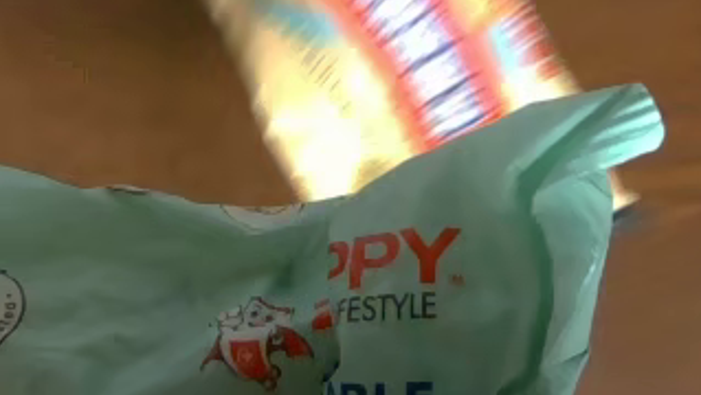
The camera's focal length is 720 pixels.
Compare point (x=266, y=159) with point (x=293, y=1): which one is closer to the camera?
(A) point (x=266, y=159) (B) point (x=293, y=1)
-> B
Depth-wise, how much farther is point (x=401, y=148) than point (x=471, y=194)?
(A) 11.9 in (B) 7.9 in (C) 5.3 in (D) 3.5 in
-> B
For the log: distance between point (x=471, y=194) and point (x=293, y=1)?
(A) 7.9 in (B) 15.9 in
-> A
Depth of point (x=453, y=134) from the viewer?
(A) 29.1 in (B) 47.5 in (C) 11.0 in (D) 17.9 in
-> C
